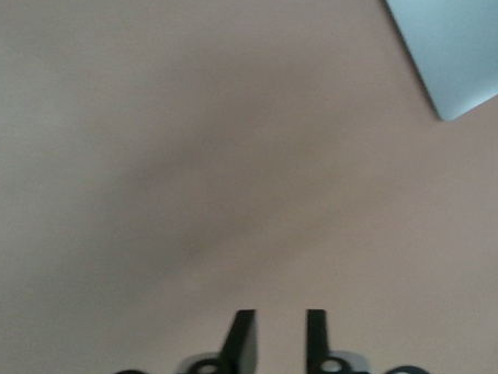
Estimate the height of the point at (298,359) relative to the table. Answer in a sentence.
The point at (298,359) is 0.000 meters above the table.
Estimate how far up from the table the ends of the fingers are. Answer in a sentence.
The tool tip's height over the table is 0.241 meters.
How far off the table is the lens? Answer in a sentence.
The camera is 0.363 meters above the table.
